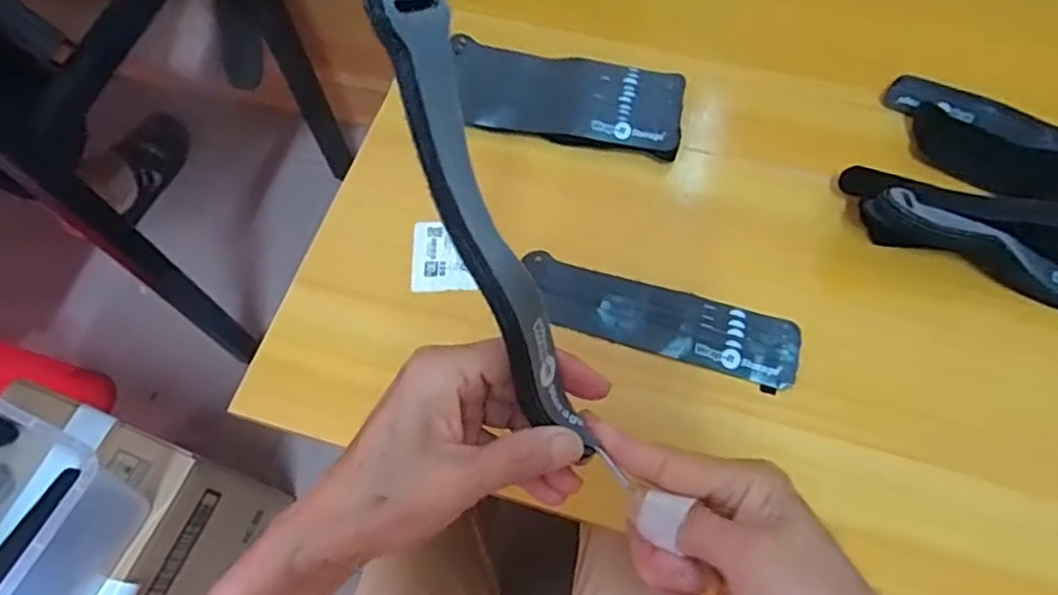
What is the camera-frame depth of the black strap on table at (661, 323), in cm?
46.3
